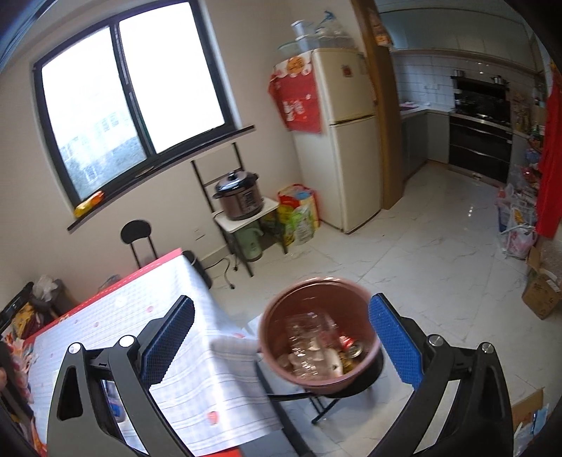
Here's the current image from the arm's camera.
[request] How far off is the rice cooker seen at x=239, y=195 from whoever took this picture?
[reply] 1.24 meters
[request] To pick up the rice cooker seen at x=239, y=195, how wide is it across?
[reply] 0.26 meters
[request] Tell me the distance from the viewpoint to the brown trash bin seen at x=342, y=298.
[reply] 0.48 meters
[request] Measure how far the fridge seen at x=340, y=159 and the brown trash bin seen at x=342, y=298 are from each other.
[reply] 1.05 meters
